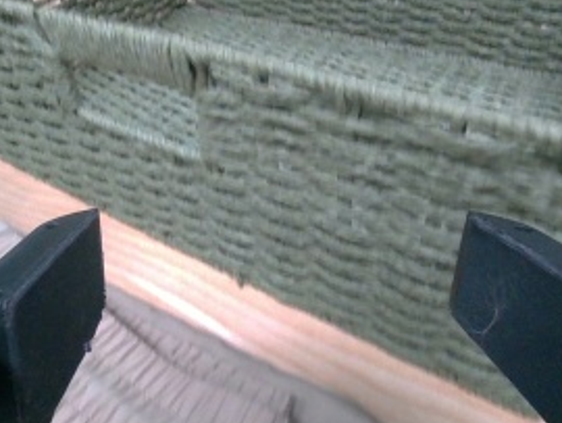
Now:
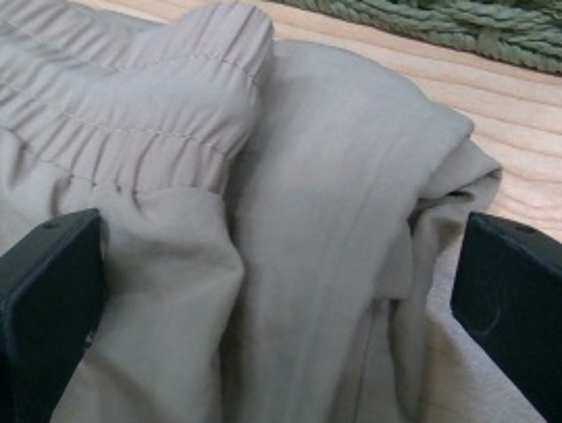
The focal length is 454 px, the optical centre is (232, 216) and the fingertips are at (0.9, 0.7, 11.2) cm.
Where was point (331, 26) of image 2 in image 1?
[342, 341]
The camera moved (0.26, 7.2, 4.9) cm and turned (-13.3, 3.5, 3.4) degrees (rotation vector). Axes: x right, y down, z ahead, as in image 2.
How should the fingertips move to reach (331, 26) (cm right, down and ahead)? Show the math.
Same point in image 1: (342, 341)
Lens distortion: small
With the camera's turn undone = (342, 341) rotated by (13.3, -3.5, -3.4) degrees = (314, 226)
Parallax in y = 226 − 26 = 200 px
Pixels from centre = 226 − 216 = 10 px
Depth = (focal length × move down − pixels from centre × move ahead) ÷ parallax = (454 × 7.2 − 10 × 4.9) ÷ 200 = (3268.8 − 49) ÷ 200 = 3219.8 ÷ 200 = 16.1 cm
Right of the camera = (x − centre x) × depth ÷ focal length = (331 − 232) × 16.1 ÷ 454 = 3.5 cm
Down from the camera = (y − centre y) × depth ÷ focal length = (26 − 216) × 16.1 ÷ 454 = -6.7 cm
Offset = (right, down, depth) − fingertips = (3.5, -6.7, 16.1) − (0.9, 0.7, 11.2) = (2.6, -7.4, 4.9) cm
Between the fingers? no
